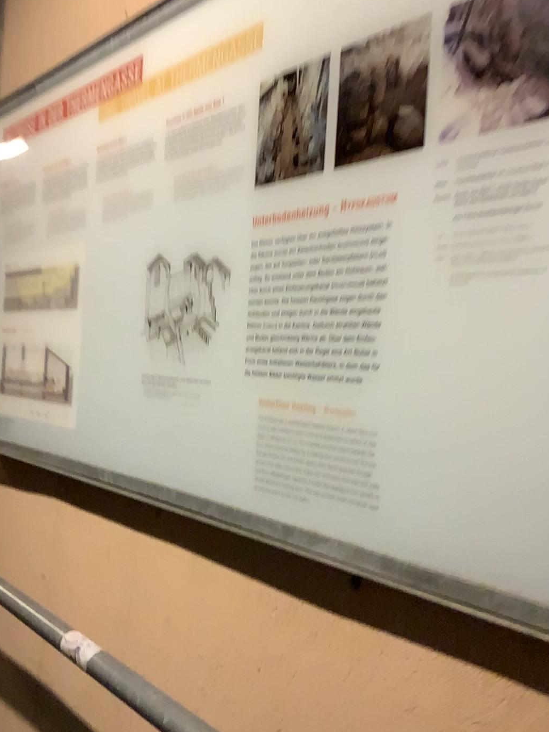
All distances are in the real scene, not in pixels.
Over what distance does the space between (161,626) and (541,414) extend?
0.89 meters

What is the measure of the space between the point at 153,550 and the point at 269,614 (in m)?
0.35

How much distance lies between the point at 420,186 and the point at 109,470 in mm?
911

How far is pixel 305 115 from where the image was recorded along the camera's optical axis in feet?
3.92

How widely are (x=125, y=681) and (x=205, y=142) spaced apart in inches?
33.8

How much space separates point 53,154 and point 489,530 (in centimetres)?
148

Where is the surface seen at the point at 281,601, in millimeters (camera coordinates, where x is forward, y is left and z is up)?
(1218, -10, -336)

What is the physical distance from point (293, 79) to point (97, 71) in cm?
71

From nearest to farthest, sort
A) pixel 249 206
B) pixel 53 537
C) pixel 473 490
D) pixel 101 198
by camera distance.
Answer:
pixel 473 490 < pixel 249 206 < pixel 101 198 < pixel 53 537

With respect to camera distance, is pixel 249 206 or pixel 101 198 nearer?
pixel 249 206

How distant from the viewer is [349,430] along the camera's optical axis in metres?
1.08

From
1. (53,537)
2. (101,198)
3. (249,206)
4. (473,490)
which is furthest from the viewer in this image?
(53,537)

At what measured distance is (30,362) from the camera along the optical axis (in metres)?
2.02

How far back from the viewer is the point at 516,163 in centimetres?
90

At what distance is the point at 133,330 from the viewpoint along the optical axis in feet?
5.23

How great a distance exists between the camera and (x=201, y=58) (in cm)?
145

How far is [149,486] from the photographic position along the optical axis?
4.99ft

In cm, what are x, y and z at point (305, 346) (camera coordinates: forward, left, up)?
(116, -4, 3)

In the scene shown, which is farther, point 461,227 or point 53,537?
point 53,537

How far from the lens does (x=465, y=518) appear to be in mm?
933

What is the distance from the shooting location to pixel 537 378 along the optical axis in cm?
86

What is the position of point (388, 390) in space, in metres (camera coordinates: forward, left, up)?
(1.03, -0.14, -0.03)
